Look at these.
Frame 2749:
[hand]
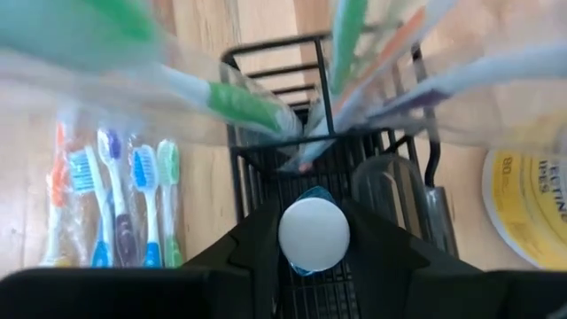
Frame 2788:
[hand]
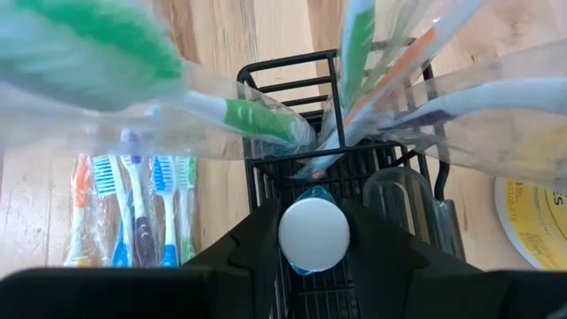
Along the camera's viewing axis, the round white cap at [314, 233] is 8.7 centimetres out.
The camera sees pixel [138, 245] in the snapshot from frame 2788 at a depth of 19.7 centimetres.
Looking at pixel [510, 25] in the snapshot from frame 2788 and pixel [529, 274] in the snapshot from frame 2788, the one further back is pixel [510, 25] in the snapshot from frame 2788.
